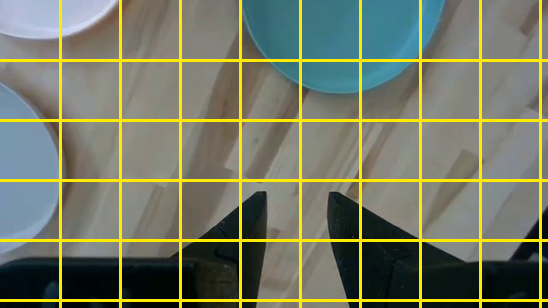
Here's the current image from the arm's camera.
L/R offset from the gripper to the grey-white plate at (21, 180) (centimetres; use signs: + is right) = -26.9
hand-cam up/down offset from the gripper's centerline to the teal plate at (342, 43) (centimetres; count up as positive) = 6.7
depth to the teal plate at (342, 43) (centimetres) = 27.0
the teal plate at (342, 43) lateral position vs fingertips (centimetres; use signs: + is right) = 5.5
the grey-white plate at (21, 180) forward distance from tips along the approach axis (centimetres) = 15.6
